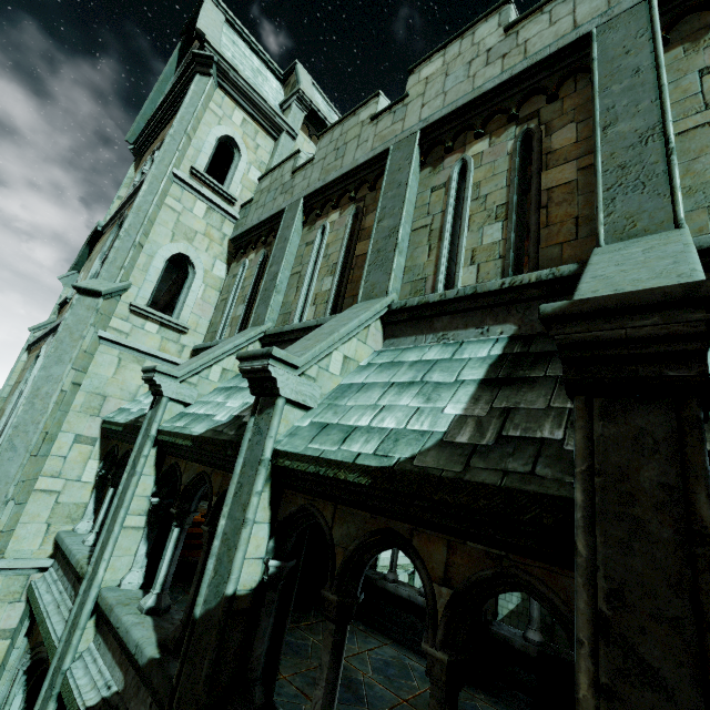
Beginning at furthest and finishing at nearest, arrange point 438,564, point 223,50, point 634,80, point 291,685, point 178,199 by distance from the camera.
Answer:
point 223,50 → point 178,199 → point 291,685 → point 634,80 → point 438,564

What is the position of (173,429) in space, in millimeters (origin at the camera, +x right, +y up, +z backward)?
(-2748, -1135, -5379)

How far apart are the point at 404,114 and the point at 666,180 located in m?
5.07

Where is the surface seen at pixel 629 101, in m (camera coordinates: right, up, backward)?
(3.00, 2.77, -3.88)

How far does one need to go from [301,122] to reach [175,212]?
6313mm

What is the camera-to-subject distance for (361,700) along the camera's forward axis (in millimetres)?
5402

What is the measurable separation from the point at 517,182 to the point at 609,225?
1.64 metres

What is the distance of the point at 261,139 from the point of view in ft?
39.4

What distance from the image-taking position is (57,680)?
4.68 metres

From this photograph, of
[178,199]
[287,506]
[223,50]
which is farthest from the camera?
[223,50]

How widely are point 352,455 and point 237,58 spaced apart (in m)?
15.4

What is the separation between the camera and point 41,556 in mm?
7195

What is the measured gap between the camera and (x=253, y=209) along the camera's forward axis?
10438 mm

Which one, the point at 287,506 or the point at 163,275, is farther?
the point at 163,275

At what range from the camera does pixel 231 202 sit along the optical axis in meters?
11.0

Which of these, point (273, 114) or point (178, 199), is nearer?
point (178, 199)

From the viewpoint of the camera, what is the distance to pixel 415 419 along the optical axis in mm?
3086

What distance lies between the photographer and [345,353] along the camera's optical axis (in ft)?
15.3

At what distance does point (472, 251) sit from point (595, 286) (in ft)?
7.94

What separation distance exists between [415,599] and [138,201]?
11.6 meters

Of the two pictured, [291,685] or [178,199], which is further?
[178,199]

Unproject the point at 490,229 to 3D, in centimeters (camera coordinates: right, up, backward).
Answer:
(183, 170, -479)

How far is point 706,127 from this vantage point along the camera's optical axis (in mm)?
3518
